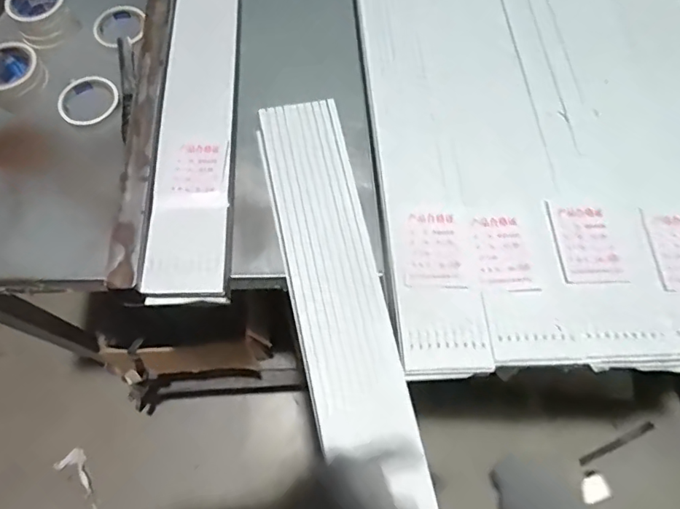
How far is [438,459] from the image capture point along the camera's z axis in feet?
4.837

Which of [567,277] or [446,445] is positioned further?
[446,445]

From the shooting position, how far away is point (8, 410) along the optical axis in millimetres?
1307

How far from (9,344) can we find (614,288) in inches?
56.67

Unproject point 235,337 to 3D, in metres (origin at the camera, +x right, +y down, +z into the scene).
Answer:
(-0.208, 0.159, 1.004)

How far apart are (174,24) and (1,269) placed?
43.4cm

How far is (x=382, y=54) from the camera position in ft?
2.435

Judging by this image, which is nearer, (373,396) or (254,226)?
(373,396)

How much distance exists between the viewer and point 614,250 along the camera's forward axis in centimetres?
65.7

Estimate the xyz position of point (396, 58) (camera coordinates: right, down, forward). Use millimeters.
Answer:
(82, -291, 741)

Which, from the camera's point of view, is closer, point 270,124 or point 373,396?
point 373,396

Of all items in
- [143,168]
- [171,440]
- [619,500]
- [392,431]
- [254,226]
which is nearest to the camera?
[392,431]

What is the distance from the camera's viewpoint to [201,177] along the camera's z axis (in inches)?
25.38

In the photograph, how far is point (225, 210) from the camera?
636mm

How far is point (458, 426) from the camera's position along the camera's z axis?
146.8 cm

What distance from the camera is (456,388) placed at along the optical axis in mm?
1456

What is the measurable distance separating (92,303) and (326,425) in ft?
2.695

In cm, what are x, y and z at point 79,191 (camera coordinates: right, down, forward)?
(-36.3, -8.6, 66.4)

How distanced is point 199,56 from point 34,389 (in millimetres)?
1104

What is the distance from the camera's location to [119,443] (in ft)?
4.389

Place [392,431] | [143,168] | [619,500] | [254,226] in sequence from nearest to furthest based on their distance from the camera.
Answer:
[392,431] → [143,168] → [254,226] → [619,500]

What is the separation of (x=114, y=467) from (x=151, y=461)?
9.5 centimetres

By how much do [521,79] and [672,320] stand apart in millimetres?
350
